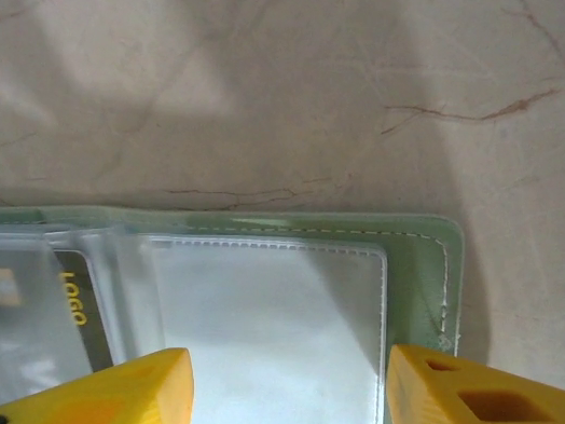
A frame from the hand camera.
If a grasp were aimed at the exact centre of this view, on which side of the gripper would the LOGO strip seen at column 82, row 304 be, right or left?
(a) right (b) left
b
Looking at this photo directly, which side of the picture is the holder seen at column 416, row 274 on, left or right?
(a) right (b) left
a
